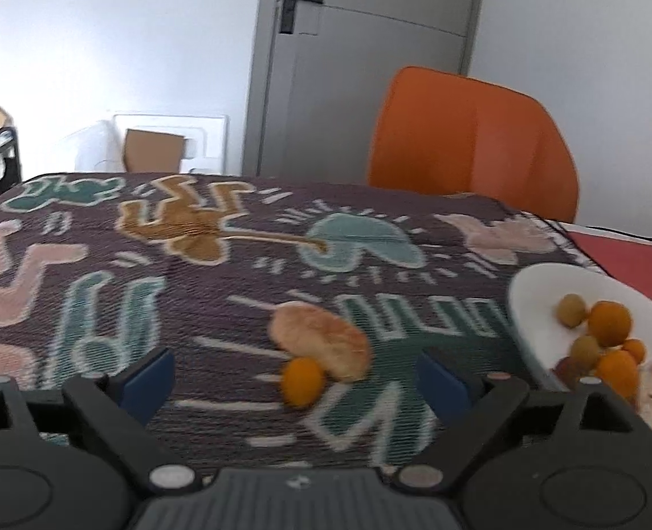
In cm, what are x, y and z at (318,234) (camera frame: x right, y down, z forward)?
(-0.6, -2.8, 38.5)

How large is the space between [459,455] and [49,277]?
30.4cm

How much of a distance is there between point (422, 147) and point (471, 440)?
0.718 meters

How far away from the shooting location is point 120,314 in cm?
25.0

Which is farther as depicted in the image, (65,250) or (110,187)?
(110,187)

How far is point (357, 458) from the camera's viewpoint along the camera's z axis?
19.7cm

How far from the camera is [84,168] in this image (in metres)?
1.333

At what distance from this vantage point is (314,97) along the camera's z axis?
1.574 metres

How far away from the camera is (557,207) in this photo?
76.9 centimetres

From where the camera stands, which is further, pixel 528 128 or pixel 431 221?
pixel 528 128

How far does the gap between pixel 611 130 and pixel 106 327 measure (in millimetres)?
1188

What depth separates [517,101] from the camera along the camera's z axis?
786mm

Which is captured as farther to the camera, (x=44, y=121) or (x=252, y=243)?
(x=44, y=121)

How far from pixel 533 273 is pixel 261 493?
12.68 inches

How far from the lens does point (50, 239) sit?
309 mm

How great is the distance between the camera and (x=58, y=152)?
4.524 feet

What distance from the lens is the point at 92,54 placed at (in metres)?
1.308

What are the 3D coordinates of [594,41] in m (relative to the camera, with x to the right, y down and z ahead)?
(0.781, -0.622, 0.905)

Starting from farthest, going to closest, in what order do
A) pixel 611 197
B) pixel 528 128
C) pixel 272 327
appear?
pixel 611 197 > pixel 528 128 > pixel 272 327

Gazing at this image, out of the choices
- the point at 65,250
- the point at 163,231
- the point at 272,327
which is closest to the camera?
the point at 272,327

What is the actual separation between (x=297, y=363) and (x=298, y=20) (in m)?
1.527

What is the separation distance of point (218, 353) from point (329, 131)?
5.036 ft

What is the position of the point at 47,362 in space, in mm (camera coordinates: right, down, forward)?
(-157, 57, 199)
